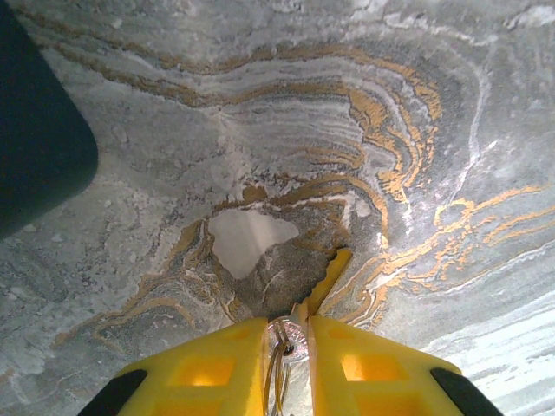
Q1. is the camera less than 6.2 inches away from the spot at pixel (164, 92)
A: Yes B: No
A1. A: Yes

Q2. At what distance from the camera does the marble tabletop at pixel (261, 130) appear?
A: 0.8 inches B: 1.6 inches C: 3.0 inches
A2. C: 3.0 inches

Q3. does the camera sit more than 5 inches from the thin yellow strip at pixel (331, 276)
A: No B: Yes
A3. A: No

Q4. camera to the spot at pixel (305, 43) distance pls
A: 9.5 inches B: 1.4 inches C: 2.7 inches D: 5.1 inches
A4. C: 2.7 inches

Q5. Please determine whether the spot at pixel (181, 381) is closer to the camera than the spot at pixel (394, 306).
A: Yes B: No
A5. A: Yes

